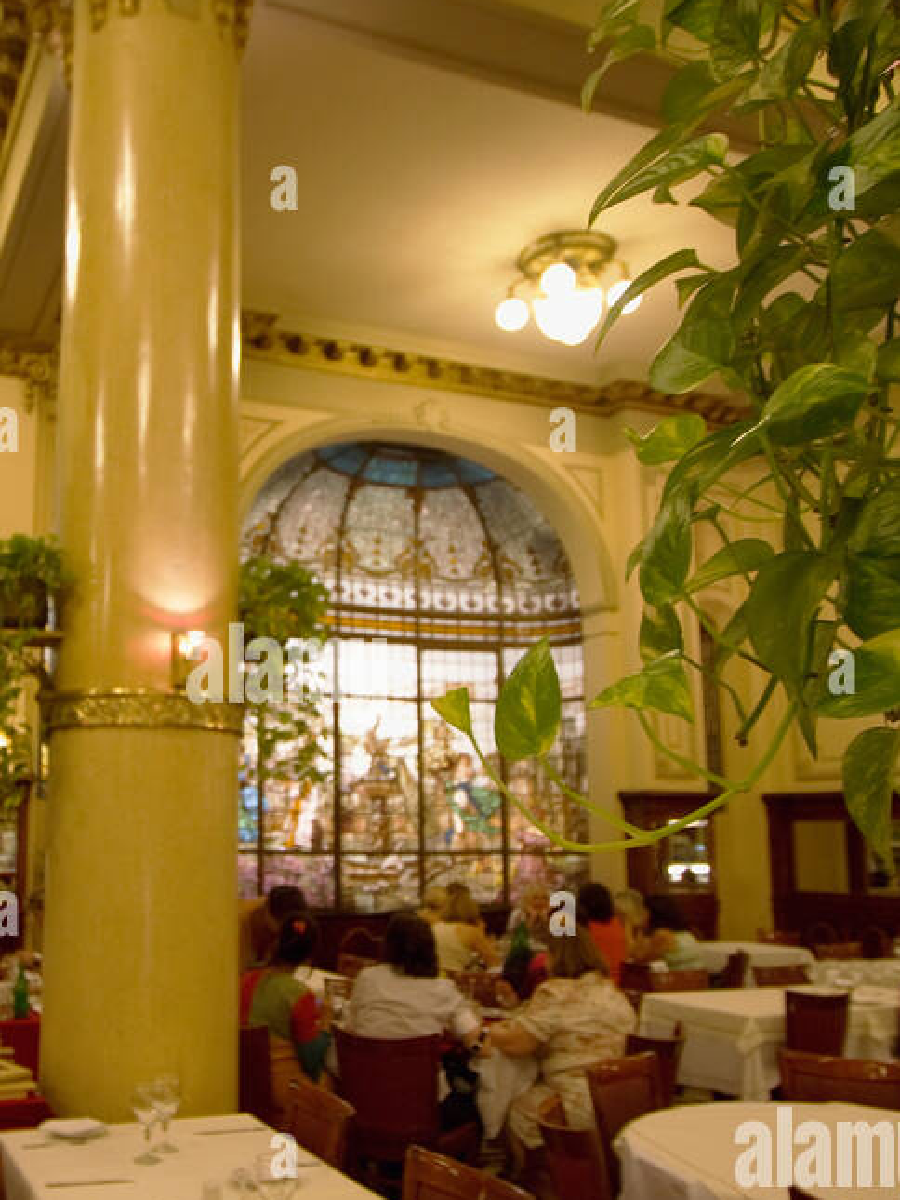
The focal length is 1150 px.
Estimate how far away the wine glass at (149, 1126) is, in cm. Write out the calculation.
Edges: (151, 1081), (151, 1163)
Physical size: about 22.6 cm
Apparent size = 1163 - 1081 = 82 px
Distance from the camera = focal length * physical size / apparent size = 1150 * 22.6 / 82 = 317.0 cm
